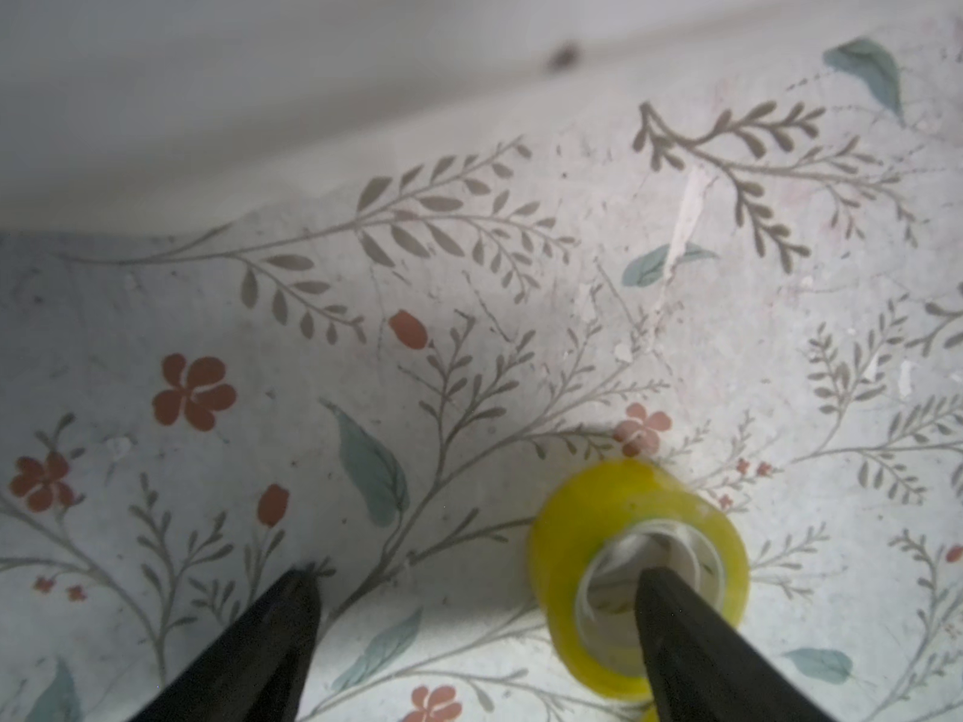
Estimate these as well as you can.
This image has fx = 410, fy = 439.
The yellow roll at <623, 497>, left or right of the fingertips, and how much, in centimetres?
3.3 centimetres to the right
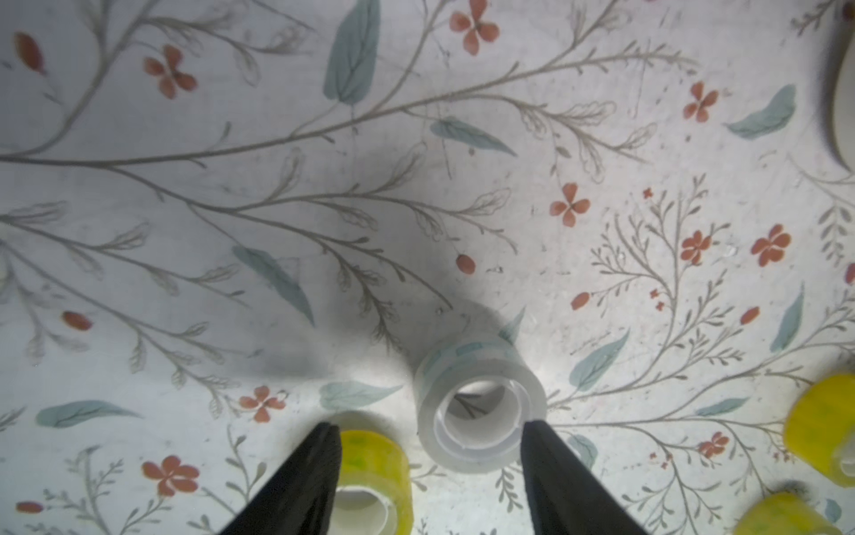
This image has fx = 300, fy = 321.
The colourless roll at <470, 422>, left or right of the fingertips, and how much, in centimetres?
1.8 centimetres to the right
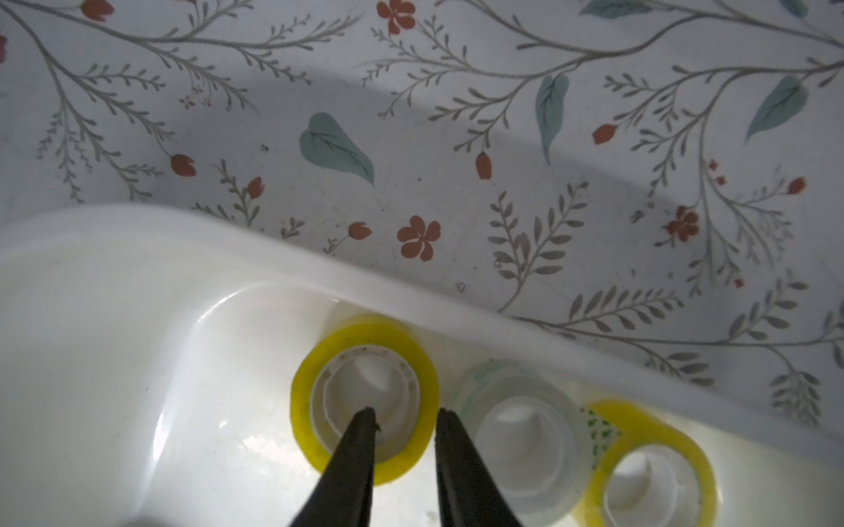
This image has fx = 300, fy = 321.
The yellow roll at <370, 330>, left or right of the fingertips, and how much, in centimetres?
1.5 centimetres to the left
